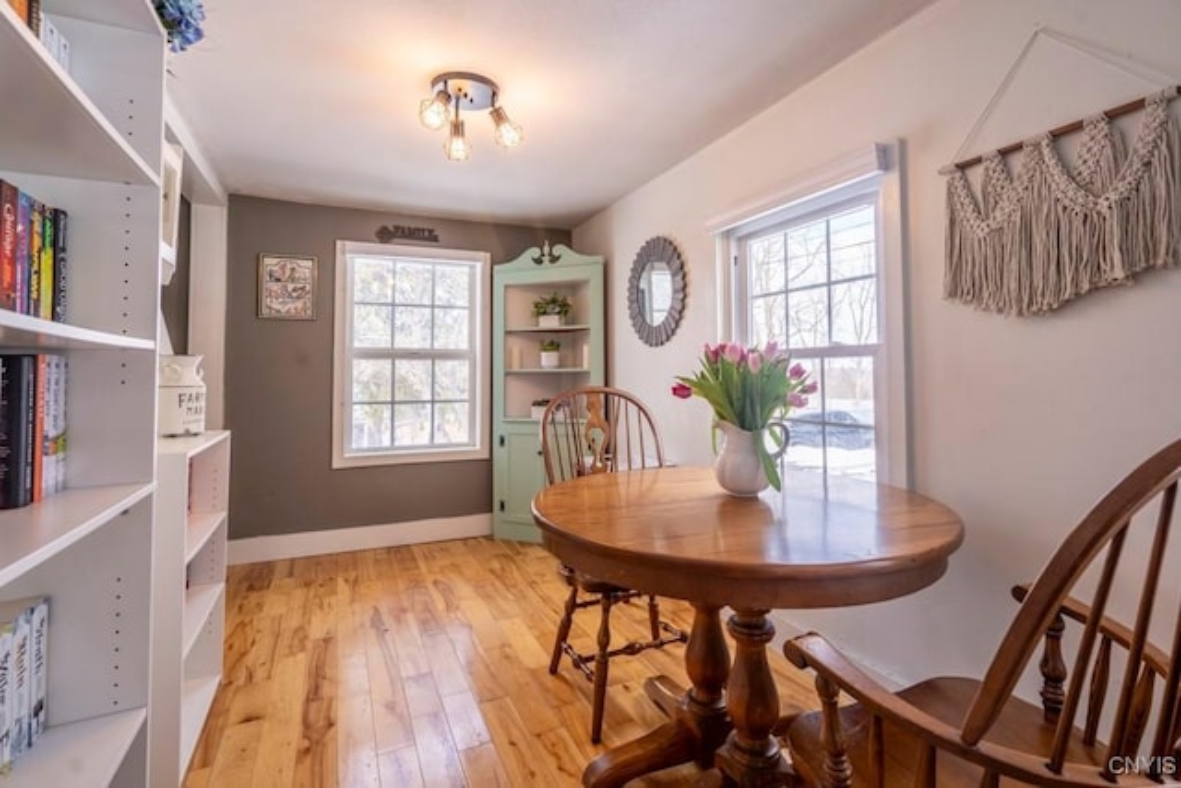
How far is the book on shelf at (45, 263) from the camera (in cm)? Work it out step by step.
Edge pixels: (45, 207), (42, 318)
True size ≈ 20.2 cm
Apparent size = √((45 - 42)² + (318 - 207)²) = 111 px
Focal length ≈ 550 px
Distance from the camera = focal length × true size / apparent size = 550 × 20.2 / 111 = 100.1 cm
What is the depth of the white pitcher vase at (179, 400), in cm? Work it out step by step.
Edge pixels: (182, 355), (182, 436)
True size ≈ 28.2 cm
Apparent size = 436 - 355 = 81 px
Distance from the camera = focal length × true size / apparent size = 550 × 28.2 / 81 = 191.5 cm
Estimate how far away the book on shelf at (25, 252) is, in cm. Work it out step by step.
Edge pixels: (25, 192), (23, 313)
True size ≈ 20.4 cm
Apparent size = √((25 - 23)² + (313 - 192)²) = 121 px
Distance from the camera = focal length × true size / apparent size = 550 × 20.4 / 121 = 92.7 cm
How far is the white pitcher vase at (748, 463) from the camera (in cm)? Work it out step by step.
Edge pixels: (739, 428), (740, 497)
True size ≈ 18.9 cm
Apparent size = √((740 - 739)² + (497 - 428)²) = 69 px
Distance from the camera = focal length × true size / apparent size = 550 × 18.9 / 69 = 150.7 cm
